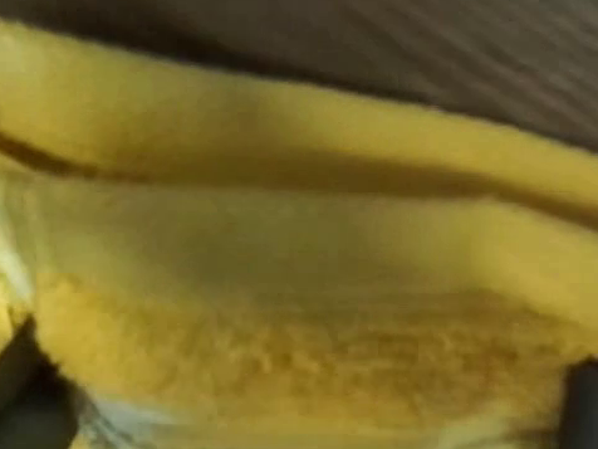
In this image, the depth of the point at <0, 179> is roughly 0.124 metres.
As the crow flies, the point at <233, 66> to the point at <434, 131> is 0.028 metres.
Measured from the camera, the point at <353, 96> is 0.121 metres away.
The camera is separated from the point at <516, 210> by 0.127 metres.
The estimated distance from the point at <516, 210> to the point at <253, 398> is 0.044 metres.
In camera coordinates, the point at <436, 81> has a depth of 0.121 metres.
